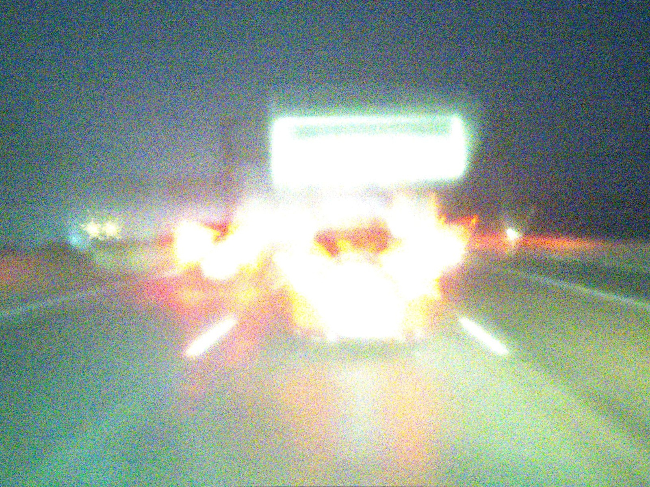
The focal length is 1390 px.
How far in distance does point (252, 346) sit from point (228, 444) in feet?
16.8

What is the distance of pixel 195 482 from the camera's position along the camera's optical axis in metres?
8.23

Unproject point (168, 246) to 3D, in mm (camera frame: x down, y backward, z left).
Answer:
(72, -32737, 3681)

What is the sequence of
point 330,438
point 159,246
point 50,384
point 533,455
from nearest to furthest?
point 533,455
point 330,438
point 50,384
point 159,246

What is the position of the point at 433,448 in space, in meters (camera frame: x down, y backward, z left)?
(1.40, -9.60, -0.75)

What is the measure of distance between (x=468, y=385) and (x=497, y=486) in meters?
5.24

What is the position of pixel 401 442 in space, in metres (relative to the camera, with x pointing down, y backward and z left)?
(1.38, -9.73, -0.53)

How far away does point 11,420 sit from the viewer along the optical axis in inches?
422

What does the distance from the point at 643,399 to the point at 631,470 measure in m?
3.44

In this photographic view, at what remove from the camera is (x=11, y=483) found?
8.15 m

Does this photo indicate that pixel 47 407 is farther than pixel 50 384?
No

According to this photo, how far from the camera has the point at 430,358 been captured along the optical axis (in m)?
14.8

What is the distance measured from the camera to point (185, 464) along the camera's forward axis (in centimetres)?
891

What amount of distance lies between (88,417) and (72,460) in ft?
5.96

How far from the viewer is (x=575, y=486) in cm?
821

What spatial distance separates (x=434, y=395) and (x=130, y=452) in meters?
3.88

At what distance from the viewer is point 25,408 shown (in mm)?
11503

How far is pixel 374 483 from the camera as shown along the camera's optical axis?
27.1ft

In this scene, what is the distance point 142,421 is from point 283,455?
6.16ft

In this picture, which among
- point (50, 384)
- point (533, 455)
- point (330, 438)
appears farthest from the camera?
point (50, 384)

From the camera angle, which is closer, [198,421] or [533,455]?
[533,455]

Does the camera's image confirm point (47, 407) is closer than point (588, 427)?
No

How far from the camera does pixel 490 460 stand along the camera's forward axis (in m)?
9.06
